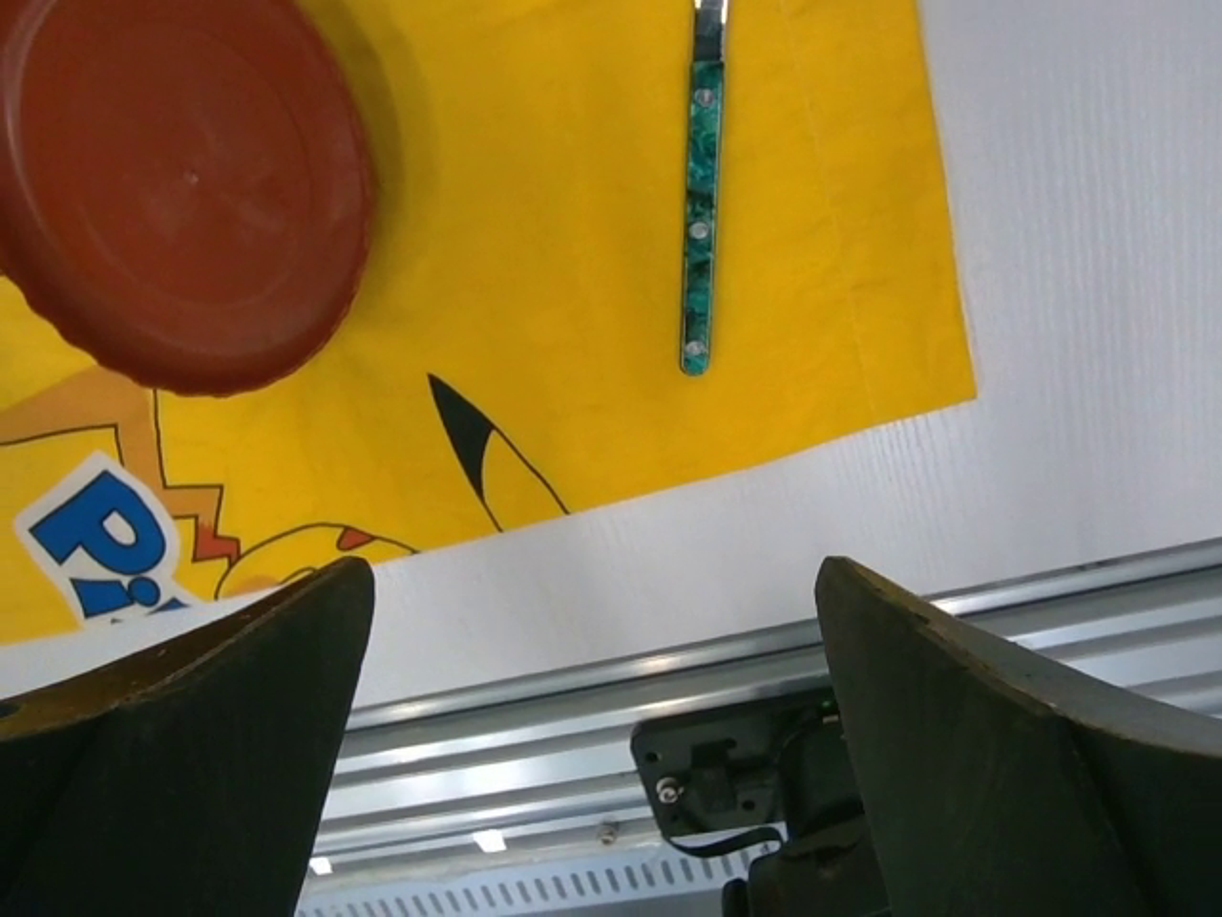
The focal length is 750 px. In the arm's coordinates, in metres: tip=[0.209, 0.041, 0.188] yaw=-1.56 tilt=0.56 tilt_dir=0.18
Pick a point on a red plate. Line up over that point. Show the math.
Red plate: at (188, 209)
Spot straight below the gripper: (642, 381)
Gap right in the image ≈ -0.187 m
Gap up in the image ≈ 0.068 m
Image right, in the arm's axes = (cos(yaw), sin(yaw)) = (cos(-1.56), sin(-1.56)) = (0.011, -1.000)
Image up, in the arm's axes = (-sin(yaw), cos(yaw)) = (1.000, 0.011)
Move = gap right × image right + gap up × image up = -0.187 × (0.011, -1.000) + 0.068 × (1.000, 0.011) = (0.066, 0.188) m
Goal = tip + move = (0.209, 0.041) + (0.066, 0.188) = (0.275, 0.229) m
Length of the move = √(0.066² + 0.188²) = 0.199 m
Lined up before moving (within 0.02 m)? 0.199 ≥ 0.02, so no
